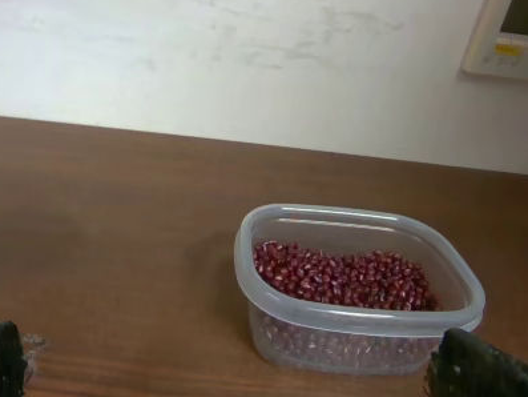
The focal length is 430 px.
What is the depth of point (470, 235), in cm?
48.4
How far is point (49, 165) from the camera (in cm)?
49.9
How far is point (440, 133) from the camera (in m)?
0.630
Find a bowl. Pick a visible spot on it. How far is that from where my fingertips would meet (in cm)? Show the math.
Where the fingertips would meet: pixel (232, 347), depth ≈ 9.5 cm
Bowl: pixel (318, 336), depth ≈ 26.7 cm
Ahead = object depth − fingertip depth = 26.7 − 9.5 = 17.2 cm
Right of the fingertips ≈ 5.3 cm
Down from the fingertips ≈ 5.6 cm
Distance = √(ahead² + right² + down²) = √(17.2² + 5.3² + 5.6²) = 18.8 cm
